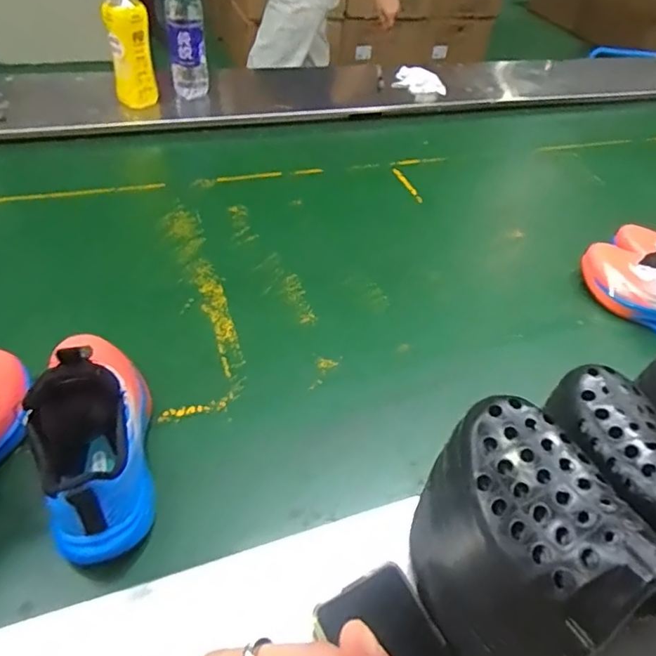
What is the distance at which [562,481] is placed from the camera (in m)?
0.328

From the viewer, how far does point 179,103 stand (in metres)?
1.115

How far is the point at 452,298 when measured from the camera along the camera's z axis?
2.453 ft

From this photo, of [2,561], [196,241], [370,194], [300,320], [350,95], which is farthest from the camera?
[350,95]

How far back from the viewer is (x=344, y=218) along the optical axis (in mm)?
922

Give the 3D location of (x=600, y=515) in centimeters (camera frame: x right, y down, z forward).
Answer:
(15.0, 10.2, 30.6)

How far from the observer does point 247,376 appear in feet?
2.073

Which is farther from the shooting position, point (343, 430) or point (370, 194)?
point (370, 194)

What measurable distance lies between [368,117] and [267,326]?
2.358ft

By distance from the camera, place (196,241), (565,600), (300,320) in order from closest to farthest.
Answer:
1. (565,600)
2. (300,320)
3. (196,241)

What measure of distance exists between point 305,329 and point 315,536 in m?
0.270

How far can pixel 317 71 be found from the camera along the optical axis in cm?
189.0

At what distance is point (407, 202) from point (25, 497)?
0.693 m

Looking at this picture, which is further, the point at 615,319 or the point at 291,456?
the point at 615,319

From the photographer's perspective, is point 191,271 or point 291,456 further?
point 191,271

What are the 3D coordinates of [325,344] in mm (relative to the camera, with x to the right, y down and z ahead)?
(-2, 19, 672)

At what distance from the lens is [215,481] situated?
1.824 ft

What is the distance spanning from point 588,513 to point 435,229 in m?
0.688

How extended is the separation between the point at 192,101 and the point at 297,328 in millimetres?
663

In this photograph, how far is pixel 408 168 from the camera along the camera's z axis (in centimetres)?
100.8

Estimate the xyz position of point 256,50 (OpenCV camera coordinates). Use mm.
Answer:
(-252, -984, 1944)

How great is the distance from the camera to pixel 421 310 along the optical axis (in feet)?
2.370

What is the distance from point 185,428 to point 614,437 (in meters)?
0.397
